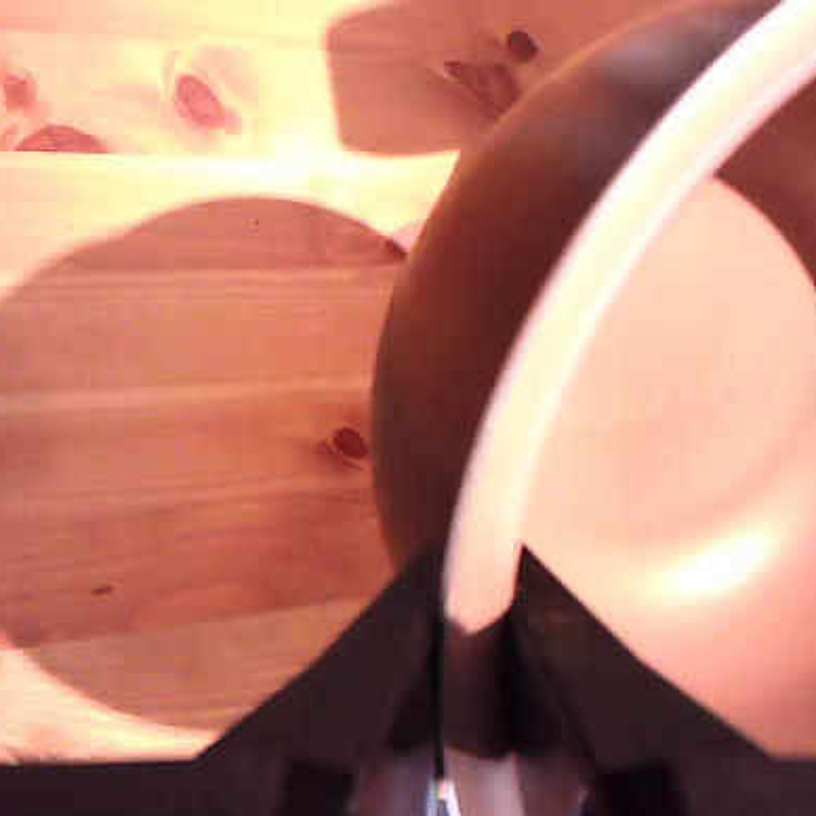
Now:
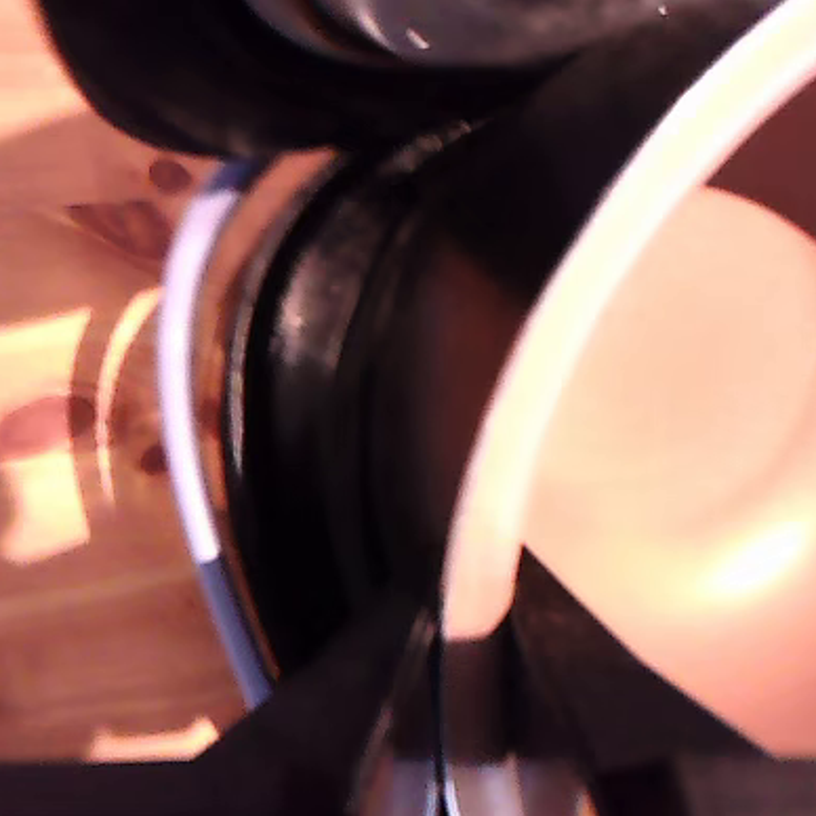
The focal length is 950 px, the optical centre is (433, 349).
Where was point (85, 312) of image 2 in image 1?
[456, 153]
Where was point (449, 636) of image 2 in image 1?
moved
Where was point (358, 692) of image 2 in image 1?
on the gripper
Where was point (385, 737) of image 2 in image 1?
on the gripper
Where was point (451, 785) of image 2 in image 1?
moved
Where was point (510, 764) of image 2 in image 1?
moved
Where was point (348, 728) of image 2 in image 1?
on the gripper
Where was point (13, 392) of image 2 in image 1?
[401, 211]
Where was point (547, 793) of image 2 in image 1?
on the gripper
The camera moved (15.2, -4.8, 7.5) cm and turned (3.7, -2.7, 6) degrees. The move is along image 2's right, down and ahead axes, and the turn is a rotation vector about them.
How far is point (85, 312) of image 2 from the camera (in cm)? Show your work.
Match in image 1: (456, 153)
Lens distortion: small
Corrected for the turn = (456, 153) rotated by (-3.7, 2.7, -6) degrees = (483, 212)
Shift in x = 483 - 85 = 398 px
Pixels from centre = 483 - 433 = 50 px
Depth = (focal length × move right - pixels from centre × move ahead) / shift = (950 × 15.2 - 50 × 7.5) / 398 = (14440 - 375) / 398 = 14065 / 398 = 35.3 cm
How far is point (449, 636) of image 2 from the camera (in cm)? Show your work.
Match in image 1: it moved, so can't triangulate
Depth by eye ≈ 10.9 cm
